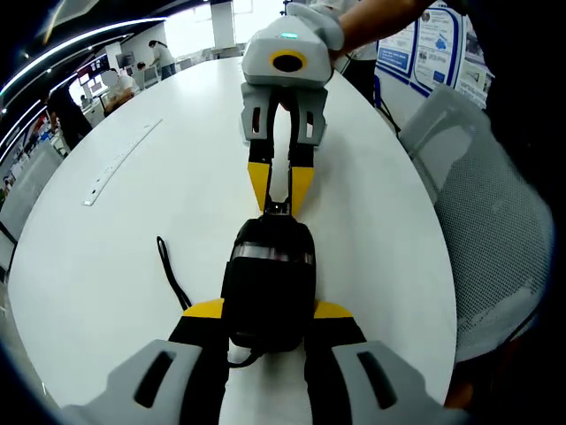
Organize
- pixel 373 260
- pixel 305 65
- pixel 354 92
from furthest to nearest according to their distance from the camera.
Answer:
1. pixel 354 92
2. pixel 373 260
3. pixel 305 65

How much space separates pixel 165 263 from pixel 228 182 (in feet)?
0.440

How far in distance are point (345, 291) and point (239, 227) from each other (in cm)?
13.1

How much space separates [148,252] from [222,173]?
0.498 feet

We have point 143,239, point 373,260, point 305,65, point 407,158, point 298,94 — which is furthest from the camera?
point 407,158

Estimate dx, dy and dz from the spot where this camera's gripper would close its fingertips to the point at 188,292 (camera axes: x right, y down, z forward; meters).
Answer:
(-0.087, 0.014, 0.050)

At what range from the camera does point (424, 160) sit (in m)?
0.303

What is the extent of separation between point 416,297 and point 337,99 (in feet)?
1.734

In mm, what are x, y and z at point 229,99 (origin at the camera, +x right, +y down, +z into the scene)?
(-125, -352, 464)

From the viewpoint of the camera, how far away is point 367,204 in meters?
0.220

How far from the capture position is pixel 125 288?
0.164m

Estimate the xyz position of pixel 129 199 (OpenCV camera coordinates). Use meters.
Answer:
(-0.237, -0.033, 0.248)

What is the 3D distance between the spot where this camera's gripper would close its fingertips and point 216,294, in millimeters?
77

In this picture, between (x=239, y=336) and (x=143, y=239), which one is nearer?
(x=239, y=336)

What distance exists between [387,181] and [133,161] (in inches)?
19.33

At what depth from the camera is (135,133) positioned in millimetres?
418

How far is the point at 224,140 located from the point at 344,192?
9.10 inches

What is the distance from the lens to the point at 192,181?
0.845 feet

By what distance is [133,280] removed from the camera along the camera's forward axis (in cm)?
17.1

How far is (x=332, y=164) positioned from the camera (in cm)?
26.6

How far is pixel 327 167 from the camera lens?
0.262 metres

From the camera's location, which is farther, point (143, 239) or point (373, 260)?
point (143, 239)

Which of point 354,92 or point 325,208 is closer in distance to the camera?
point 325,208

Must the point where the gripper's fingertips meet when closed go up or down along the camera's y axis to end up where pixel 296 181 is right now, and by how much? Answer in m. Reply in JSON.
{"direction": "up", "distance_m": 0.095}

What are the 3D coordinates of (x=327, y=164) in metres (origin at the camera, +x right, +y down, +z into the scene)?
(0.083, -0.083, 0.267)

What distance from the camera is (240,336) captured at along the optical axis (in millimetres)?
86

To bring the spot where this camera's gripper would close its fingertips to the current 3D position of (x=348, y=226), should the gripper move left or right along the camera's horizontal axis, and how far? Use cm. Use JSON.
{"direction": "right", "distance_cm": 8.3}
